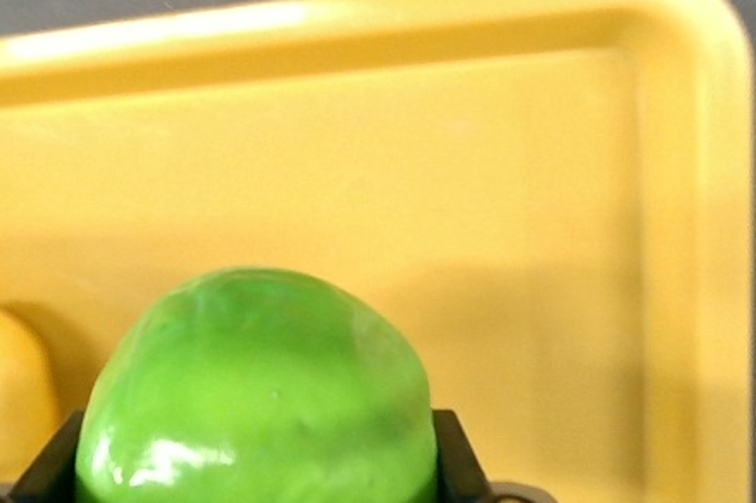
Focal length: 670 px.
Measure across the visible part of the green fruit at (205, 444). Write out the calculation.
Actual size ≈ 6.9 cm
Endpoints: (78, 444), (436, 444)
Size in the image = 436 - 78 = 358 px
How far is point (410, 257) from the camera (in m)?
0.247
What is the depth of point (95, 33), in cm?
23.6
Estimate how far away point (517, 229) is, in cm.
23.6
